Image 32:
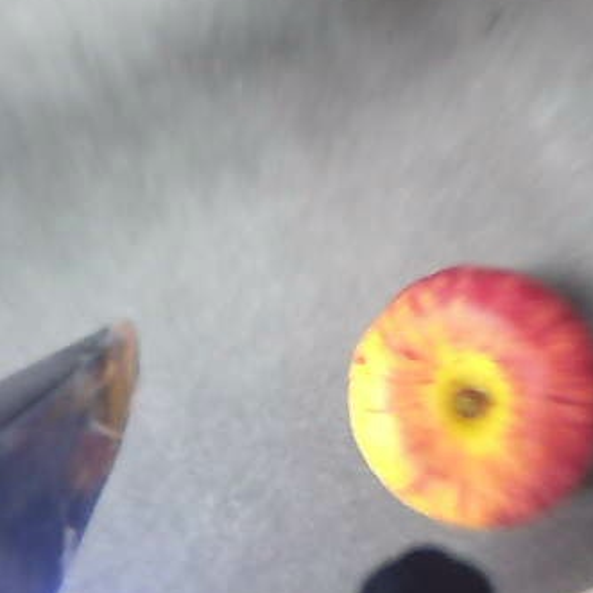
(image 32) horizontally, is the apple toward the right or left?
right
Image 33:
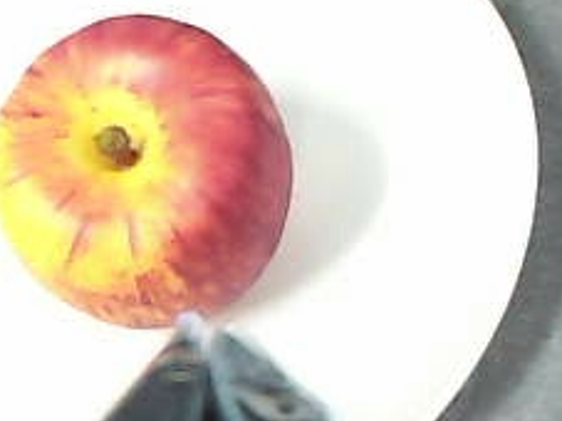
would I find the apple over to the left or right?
left
